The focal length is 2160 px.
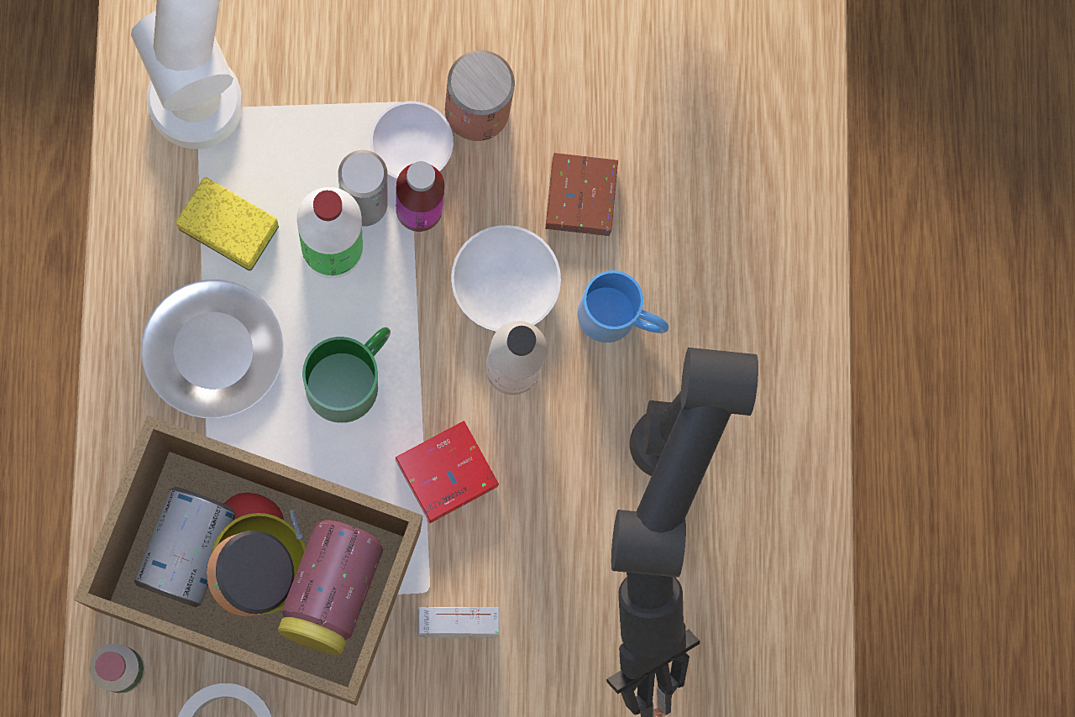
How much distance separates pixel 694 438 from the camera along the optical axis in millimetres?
1996

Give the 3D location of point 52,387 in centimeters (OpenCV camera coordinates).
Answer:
(-67.5, 4.0, 300.6)

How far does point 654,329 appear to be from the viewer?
94.68 inches

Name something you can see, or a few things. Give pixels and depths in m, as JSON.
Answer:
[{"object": "can", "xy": [479, 95], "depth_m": 2.357}, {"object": "bottle", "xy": [117, 668], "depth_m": 2.225}]

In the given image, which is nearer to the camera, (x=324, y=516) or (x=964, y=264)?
(x=324, y=516)

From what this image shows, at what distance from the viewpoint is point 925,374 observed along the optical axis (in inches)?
121.88

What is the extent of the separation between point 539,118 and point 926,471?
0.92 m

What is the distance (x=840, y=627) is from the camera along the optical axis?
238.8 centimetres

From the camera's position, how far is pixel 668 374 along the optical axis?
2.43 meters

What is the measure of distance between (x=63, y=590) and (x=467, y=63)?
41.14 inches

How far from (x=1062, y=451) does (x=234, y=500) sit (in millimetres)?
1332

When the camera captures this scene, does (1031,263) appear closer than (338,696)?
No

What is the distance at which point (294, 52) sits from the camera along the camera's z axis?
2466 millimetres

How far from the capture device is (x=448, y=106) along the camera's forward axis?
240.1 centimetres

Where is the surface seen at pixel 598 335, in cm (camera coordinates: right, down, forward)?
(6.8, -2.6, 239.9)

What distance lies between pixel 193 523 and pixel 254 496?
9.7cm

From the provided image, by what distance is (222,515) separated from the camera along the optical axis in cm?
224.4

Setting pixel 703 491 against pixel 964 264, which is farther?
pixel 964 264
